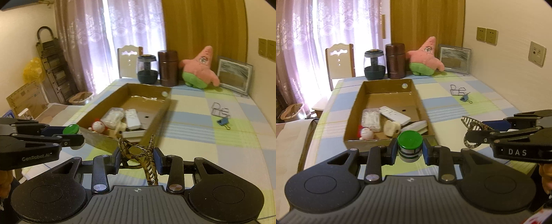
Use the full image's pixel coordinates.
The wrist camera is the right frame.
Input: More than 27 centimeters between the camera and the green lid at x=409, y=140?
Output: No.
Input: How far back from the lens is the blue binder clip at x=465, y=98 in cm?
Output: 51.7
Input: At what distance from the camera does the pink plush star at x=425, y=56 appear in cm?
Output: 66.3
Input: Identify whichever of the white remote at x=395, y=114 and the brown canister at x=395, y=60 lies farther from the camera.
Output: brown canister
Input: Is it point x=483, y=91 or point x=311, y=67 that's farther from the camera?
Output: point x=311, y=67
Input: I need the depth offset of point x=374, y=22 relative to point x=303, y=141, please. Use cm.
Output: 59.5
Input: Give me the range from the camera to point x=329, y=155. Use cm.
Output: 28.8
Input: whats closer to the camera point x=390, y=73 or point x=365, y=91
Output: point x=365, y=91
